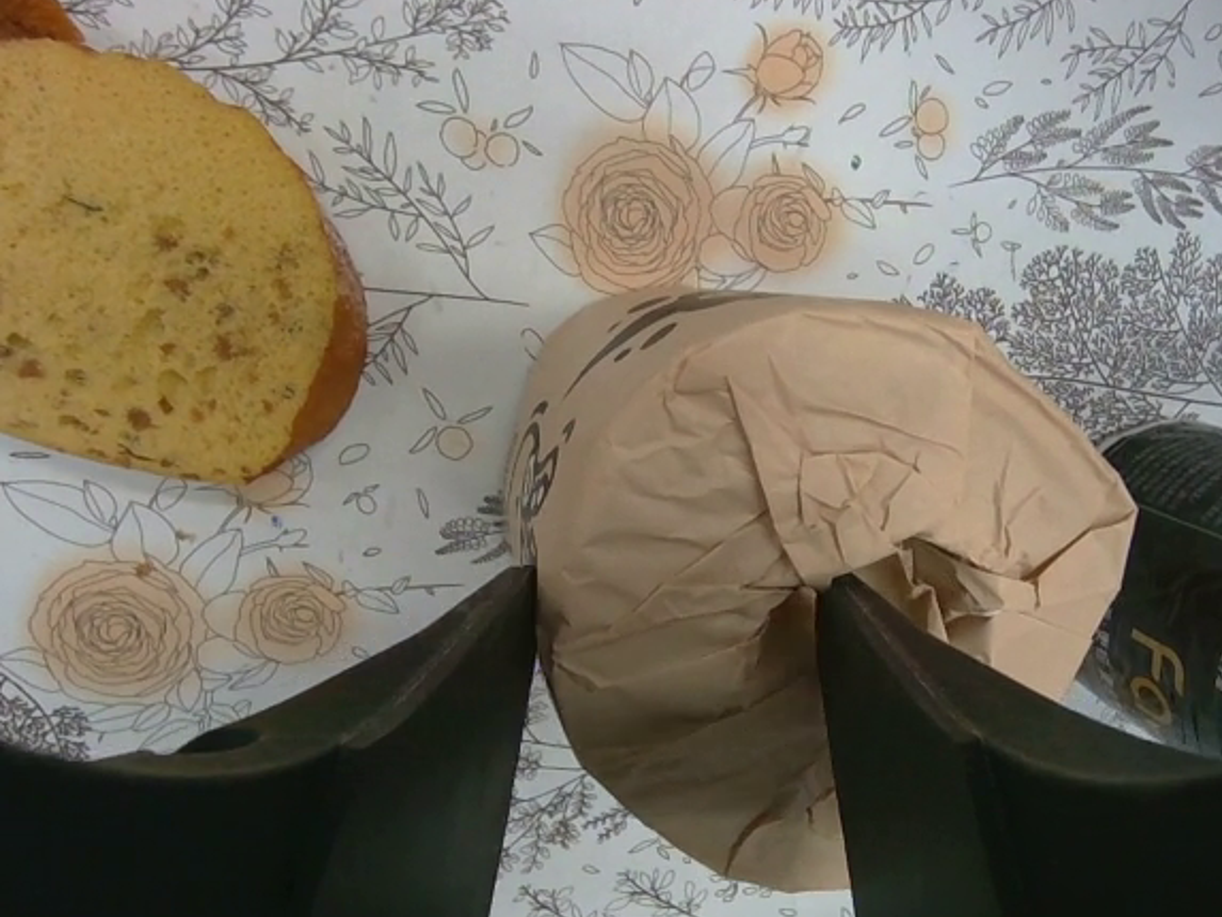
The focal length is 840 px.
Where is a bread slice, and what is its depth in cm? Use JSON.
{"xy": [182, 299], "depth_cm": 17.7}
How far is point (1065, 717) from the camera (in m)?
0.083
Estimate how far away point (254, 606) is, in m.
0.221
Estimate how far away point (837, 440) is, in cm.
12.7
